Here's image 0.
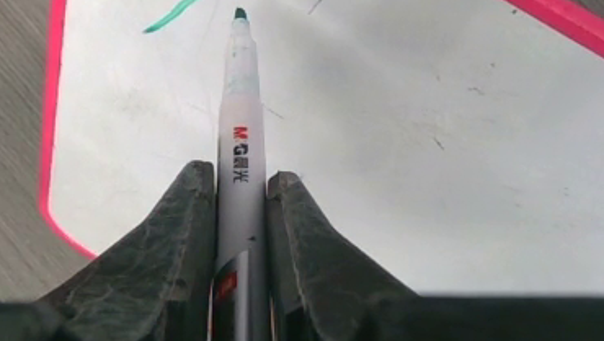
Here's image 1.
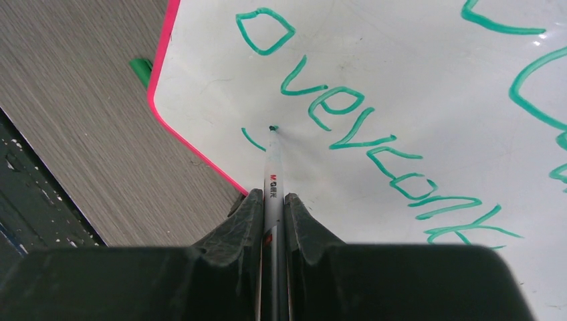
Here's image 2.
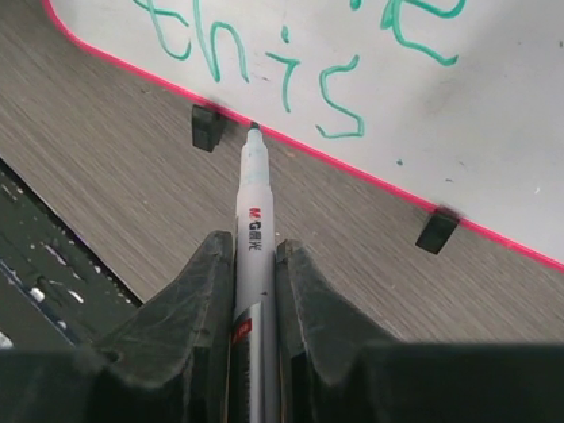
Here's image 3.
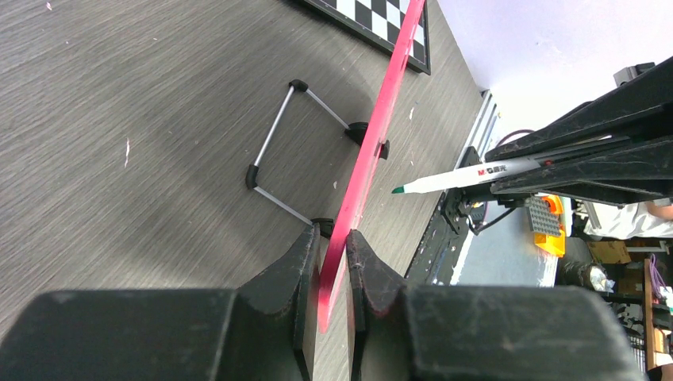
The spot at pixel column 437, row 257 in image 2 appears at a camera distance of 34 cm.
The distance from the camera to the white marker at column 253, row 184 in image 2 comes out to 16 cm.
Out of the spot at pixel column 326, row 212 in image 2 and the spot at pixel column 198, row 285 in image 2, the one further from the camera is the spot at pixel column 326, row 212 in image 2.
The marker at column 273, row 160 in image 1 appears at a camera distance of 16 cm.
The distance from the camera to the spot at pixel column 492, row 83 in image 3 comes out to 83 cm.
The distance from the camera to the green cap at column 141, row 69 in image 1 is 25 cm.
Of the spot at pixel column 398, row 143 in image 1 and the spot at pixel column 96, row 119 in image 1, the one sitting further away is the spot at pixel column 96, row 119 in image 1.
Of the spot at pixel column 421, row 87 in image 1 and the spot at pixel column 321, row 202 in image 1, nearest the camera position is the spot at pixel column 421, row 87 in image 1.
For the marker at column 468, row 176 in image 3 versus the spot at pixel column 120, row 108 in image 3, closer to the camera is the marker at column 468, row 176 in image 3.
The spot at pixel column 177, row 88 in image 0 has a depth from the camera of 24 cm.
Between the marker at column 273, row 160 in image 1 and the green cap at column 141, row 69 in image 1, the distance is 16 cm.
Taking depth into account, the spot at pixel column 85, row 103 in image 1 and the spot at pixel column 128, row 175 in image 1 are 7 cm apart.
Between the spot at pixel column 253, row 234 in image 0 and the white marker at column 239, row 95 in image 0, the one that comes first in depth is the spot at pixel column 253, row 234 in image 0.
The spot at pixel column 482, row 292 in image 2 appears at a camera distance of 34 cm.
